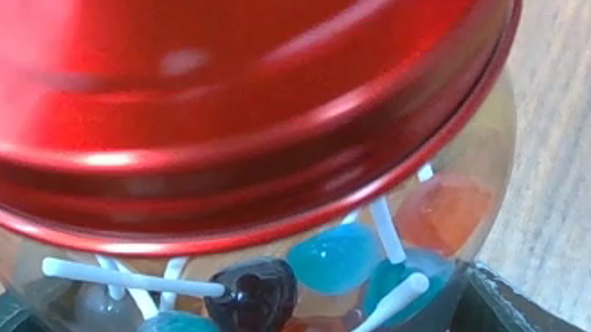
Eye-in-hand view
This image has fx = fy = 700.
How far off is the candies at 332,257 from whoever took this picture (m)? (Use "skip" if it's out of view.)

0.070

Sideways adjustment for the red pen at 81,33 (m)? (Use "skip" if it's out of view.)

skip

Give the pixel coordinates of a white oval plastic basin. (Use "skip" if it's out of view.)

skip

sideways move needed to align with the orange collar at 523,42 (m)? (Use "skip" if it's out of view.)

skip

